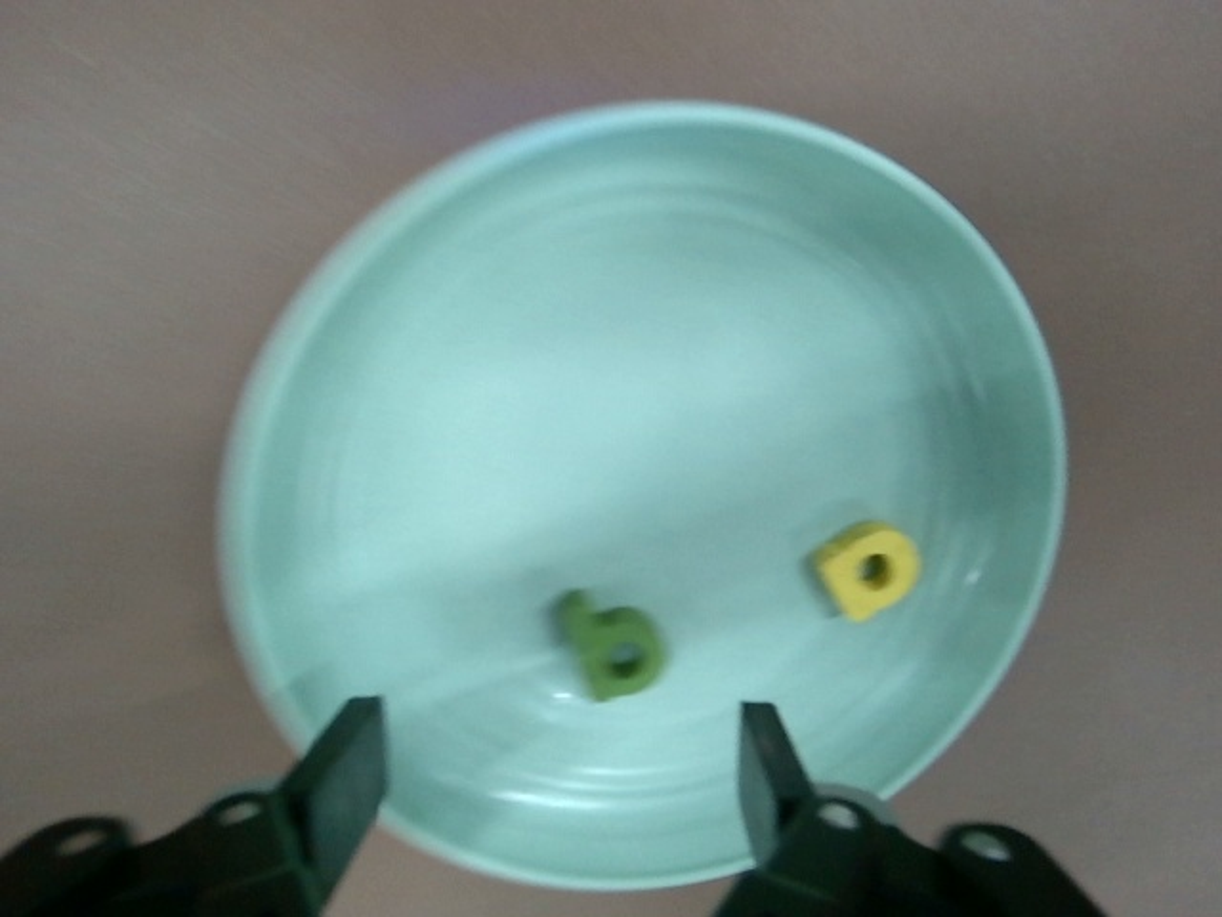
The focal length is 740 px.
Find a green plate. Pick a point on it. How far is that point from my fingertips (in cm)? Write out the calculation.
Where the fingertips would meet: pixel (567, 730), depth ≈ 16.4 cm
Green plate: pixel (655, 344), depth ≈ 17.9 cm
Forward = object depth - fingertip depth = 17.9 - 16.4 = 1.5 cm
Right of the fingertips ≈ 2.0 cm
Down from the fingertips ≈ -8.8 cm
Distance = √(forward² + right² + down²) = √(1.5² + 2.0² + (-8.8)²) = 9.1 cm
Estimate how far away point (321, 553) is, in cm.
17.3
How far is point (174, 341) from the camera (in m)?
0.169
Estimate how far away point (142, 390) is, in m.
0.171
